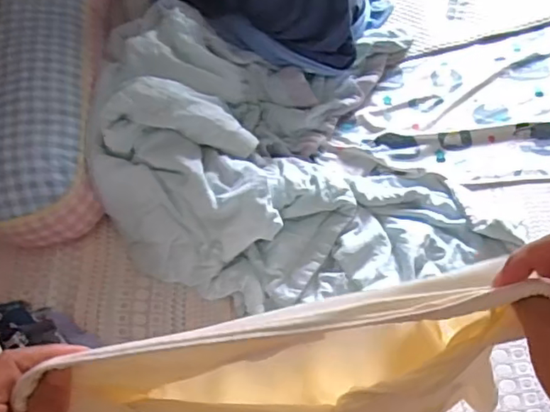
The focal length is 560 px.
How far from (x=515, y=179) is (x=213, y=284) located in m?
0.569

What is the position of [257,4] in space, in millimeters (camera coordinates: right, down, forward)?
(-23, -352, 1123)

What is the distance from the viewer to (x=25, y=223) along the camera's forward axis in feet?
3.320

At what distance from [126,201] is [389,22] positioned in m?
0.683

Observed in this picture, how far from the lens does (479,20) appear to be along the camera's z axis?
4.045ft

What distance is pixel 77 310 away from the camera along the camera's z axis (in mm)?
964

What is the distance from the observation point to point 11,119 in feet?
3.440

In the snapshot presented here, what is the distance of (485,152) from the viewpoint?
1049mm

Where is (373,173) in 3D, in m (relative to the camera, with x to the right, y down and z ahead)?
(0.189, -0.053, 1.063)

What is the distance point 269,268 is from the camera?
2.992 ft

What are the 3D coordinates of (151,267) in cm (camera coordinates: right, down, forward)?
(-20.7, 11.4, 99.0)

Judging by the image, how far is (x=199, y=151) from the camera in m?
0.968

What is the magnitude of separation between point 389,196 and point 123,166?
0.441m

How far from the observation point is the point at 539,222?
3.081 feet

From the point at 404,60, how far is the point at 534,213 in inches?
17.57

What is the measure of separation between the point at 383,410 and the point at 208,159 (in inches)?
25.47

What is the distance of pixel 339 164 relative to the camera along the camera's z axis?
42.73 inches

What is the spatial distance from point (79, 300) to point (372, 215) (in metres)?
0.520
